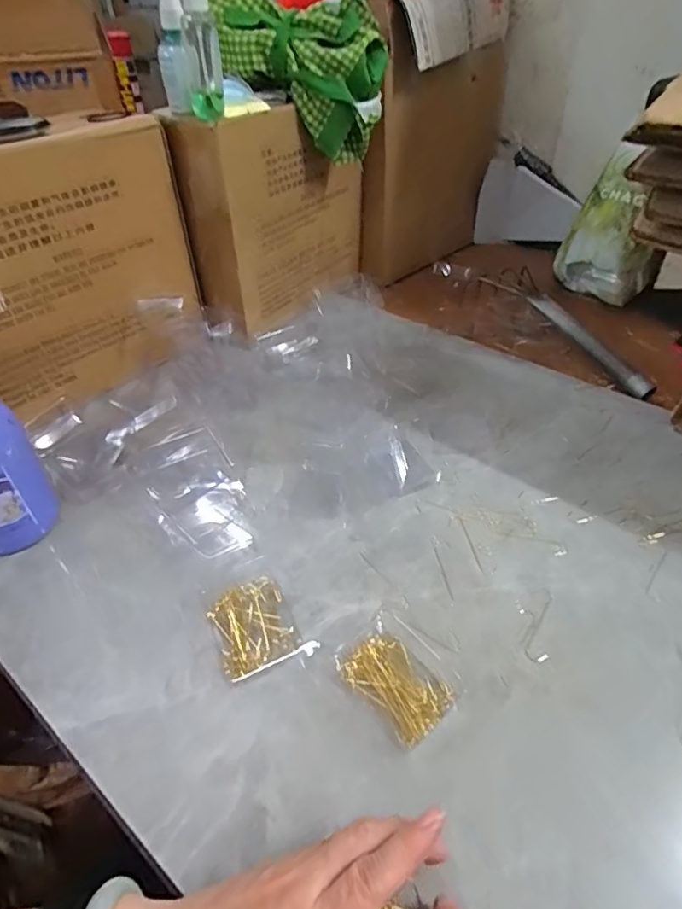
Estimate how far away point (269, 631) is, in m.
0.38
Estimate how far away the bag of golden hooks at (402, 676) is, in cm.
36.6
